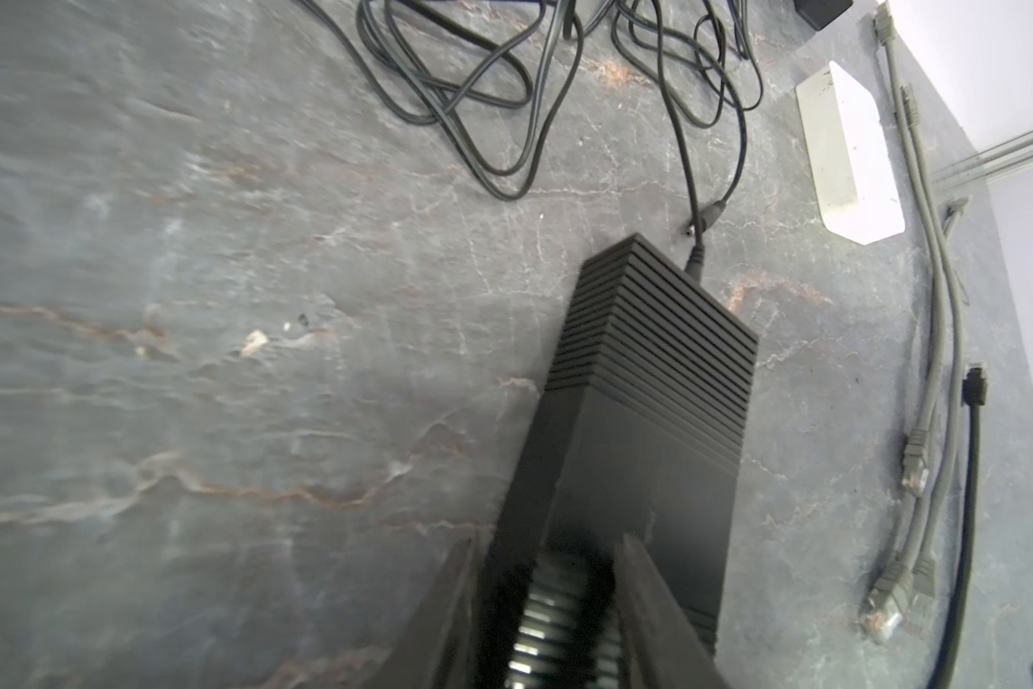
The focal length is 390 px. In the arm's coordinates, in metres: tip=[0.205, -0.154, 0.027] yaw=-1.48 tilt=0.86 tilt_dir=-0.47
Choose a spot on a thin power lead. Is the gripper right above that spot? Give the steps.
Thin power lead: pixel (696, 258)
Where the gripper would land: (533, 566)
Gap right in the picture ≈ 0.090 m
Gap up in the picture ≈ 0.099 m
Picture right, in the arm's axes = (cos(yaw), sin(yaw)) = (cos(-1.48), sin(-1.48)) = (0.091, -0.996)
Picture up, in the arm's axes = (-sin(yaw), cos(yaw)) = (0.996, 0.091)
Move = gap right × picture right + gap up × picture up = 0.090 × (0.091, -0.996) + 0.099 × (0.996, 0.091) = (0.107, -0.081) m
Goal = tip + move = (0.205, -0.154) + (0.107, -0.081) = (0.312, -0.235) m
Distance to move = √(0.107² + (-0.081)²) = 0.134 m
Lined up (within 0.02 m)? 0.134 ≥ 0.02, so no
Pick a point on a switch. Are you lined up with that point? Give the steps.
Switch: pixel (647, 359)
Where the gripper would land: (533, 566)
Gap right in the picture ≈ 0.032 m
Gap up in the picture ≈ 0.048 m
Picture right, in the arm's axes = (cos(yaw), sin(yaw)) = (cos(-1.48), sin(-1.48)) = (0.091, -0.996)
Picture up, in the arm's axes = (-sin(yaw), cos(yaw)) = (0.996, 0.091)
Move = gap right × picture right + gap up × picture up = 0.032 × (0.091, -0.996) + 0.048 × (0.996, 0.091) = (0.051, -0.028) m
Goal = tip + move = (0.205, -0.154) + (0.051, -0.028) = (0.256, -0.182) m
Distance to move = √(0.051² + (-0.028)²) = 0.058 m
Lined up (within 0.02 m)? 0.058 ≥ 0.02, so no
